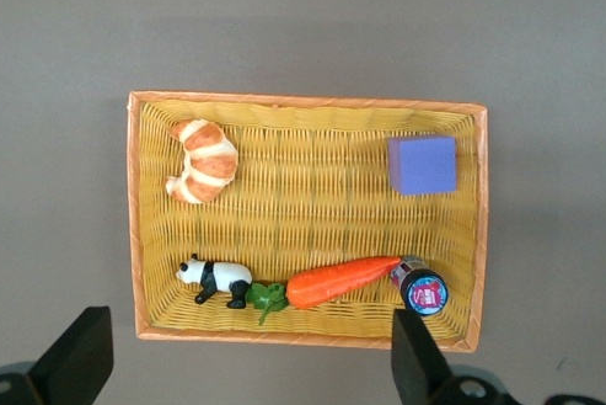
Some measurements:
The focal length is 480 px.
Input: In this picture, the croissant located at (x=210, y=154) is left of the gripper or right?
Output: left
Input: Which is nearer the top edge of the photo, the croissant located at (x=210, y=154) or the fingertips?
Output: the croissant located at (x=210, y=154)
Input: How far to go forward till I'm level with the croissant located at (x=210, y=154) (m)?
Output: 0.378 metres
